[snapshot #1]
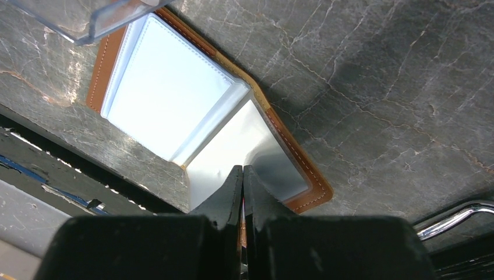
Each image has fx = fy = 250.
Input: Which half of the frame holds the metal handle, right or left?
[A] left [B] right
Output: B
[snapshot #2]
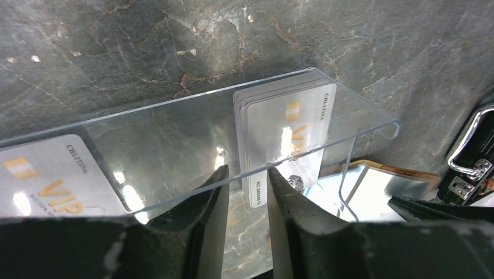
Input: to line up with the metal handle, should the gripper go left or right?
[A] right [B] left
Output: A
